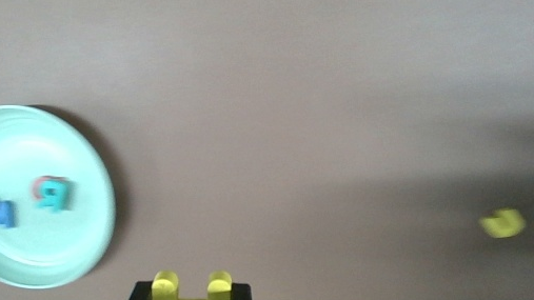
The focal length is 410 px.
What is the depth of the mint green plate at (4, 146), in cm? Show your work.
Actual size ≈ 19.7 cm
Edges: (23, 106), (23, 286)
Apparent size = 286 - 106 = 180 px
Depth = focal length × actual size / apparent size = 410 × 19.7 / 180 = 44.9 cm
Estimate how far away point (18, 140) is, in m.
0.430
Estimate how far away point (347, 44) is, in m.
0.372
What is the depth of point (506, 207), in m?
0.383
